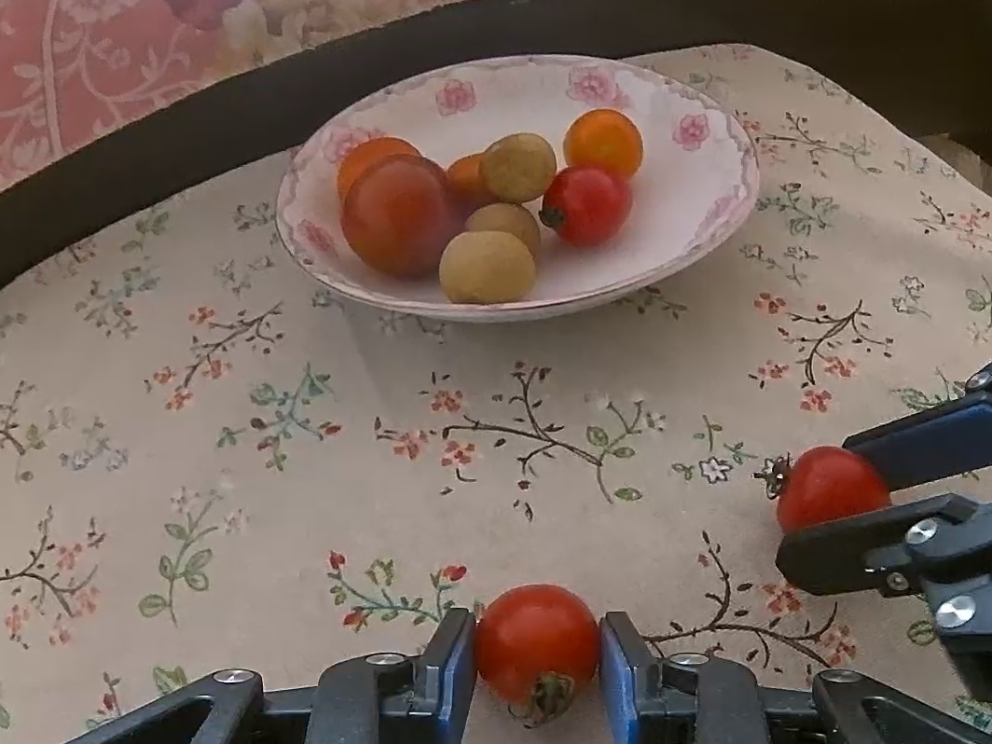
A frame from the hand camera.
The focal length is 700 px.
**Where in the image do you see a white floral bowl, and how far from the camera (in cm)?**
717,212, 22.9 centimetres

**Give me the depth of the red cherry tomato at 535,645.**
14.0 centimetres.

